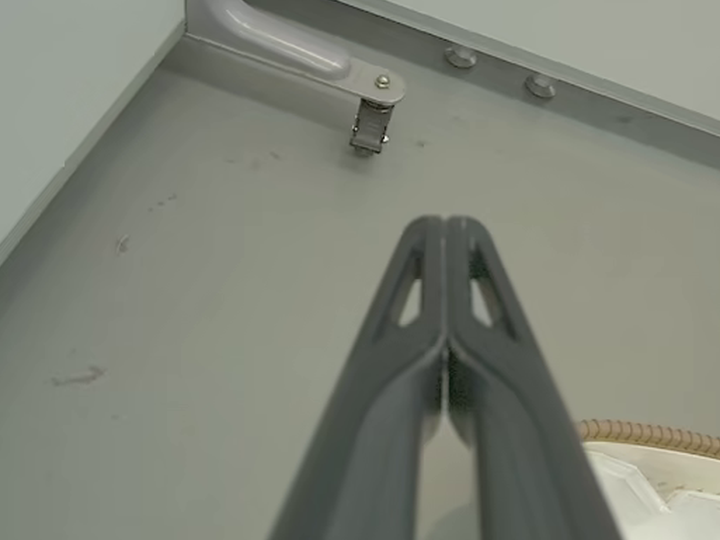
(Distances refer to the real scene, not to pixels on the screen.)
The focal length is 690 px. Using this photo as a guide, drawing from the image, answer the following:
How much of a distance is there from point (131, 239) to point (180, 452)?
0.547 ft

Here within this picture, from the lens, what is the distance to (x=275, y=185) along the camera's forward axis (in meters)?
0.58

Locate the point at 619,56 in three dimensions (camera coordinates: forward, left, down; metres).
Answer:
(0.623, -0.248, -0.204)

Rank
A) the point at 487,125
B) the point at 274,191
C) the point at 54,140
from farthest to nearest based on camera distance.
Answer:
1. the point at 487,125
2. the point at 274,191
3. the point at 54,140

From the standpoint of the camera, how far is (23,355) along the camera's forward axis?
47.0 centimetres

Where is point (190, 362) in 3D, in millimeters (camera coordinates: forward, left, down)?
(490, 115, 62)

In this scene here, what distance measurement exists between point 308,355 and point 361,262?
0.309 feet

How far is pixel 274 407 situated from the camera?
484mm

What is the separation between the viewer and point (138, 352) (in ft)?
1.59

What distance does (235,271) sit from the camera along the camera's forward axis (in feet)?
1.75

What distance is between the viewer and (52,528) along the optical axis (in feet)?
1.38

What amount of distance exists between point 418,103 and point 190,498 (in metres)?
0.42

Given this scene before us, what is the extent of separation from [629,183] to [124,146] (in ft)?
1.58

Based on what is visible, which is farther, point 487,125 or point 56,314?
point 487,125

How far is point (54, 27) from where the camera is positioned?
38.1cm

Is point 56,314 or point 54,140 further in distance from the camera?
point 56,314

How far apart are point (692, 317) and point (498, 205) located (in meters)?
0.20

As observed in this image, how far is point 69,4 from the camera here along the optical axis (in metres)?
0.39

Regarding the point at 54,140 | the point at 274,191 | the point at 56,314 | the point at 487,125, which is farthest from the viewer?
the point at 487,125

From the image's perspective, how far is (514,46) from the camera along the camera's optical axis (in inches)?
25.20

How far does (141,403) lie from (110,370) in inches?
1.23

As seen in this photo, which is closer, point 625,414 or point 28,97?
point 28,97

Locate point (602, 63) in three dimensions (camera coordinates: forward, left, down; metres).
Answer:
(0.633, -0.235, -0.199)
